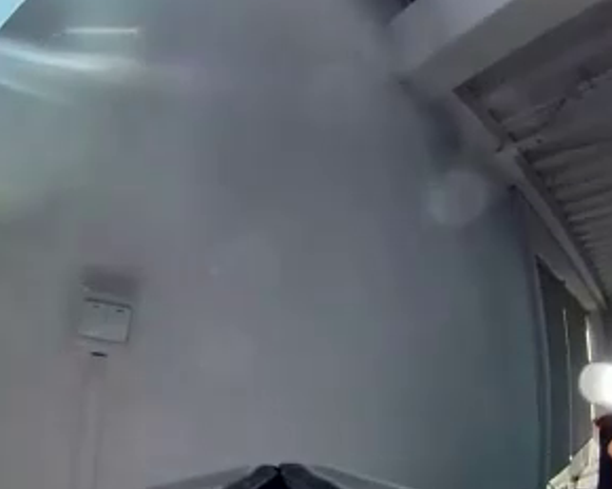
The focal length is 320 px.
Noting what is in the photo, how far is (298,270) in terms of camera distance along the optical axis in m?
0.66

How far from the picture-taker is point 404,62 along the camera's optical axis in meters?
1.32

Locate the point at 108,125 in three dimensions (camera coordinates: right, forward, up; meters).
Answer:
(-0.354, 0.525, 0.233)

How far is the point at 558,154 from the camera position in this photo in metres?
1.90

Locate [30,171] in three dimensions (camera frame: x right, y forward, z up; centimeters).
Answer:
(-43.6, 41.7, 13.9)

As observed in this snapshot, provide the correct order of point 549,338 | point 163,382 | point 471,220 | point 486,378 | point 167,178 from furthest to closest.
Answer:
point 549,338 → point 471,220 → point 486,378 → point 167,178 → point 163,382

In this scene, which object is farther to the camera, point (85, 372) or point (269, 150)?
point (269, 150)

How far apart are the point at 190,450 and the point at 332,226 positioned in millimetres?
564

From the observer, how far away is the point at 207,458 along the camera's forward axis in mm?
418

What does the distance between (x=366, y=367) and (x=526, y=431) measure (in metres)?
1.18

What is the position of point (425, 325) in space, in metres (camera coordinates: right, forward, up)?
(0.347, 0.872, -0.225)

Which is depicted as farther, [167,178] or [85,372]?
[167,178]

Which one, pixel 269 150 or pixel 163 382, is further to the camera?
pixel 269 150

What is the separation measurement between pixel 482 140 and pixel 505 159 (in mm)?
229

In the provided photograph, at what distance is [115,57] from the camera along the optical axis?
1.899ft

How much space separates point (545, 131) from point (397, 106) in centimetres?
125.4

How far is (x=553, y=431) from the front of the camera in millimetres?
1977

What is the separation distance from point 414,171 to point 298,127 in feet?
1.64

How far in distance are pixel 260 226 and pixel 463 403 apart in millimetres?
839

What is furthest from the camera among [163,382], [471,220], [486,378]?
[471,220]

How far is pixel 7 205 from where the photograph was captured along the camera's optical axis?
1.247 feet

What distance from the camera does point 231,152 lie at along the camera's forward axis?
666mm

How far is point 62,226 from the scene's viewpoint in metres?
0.42
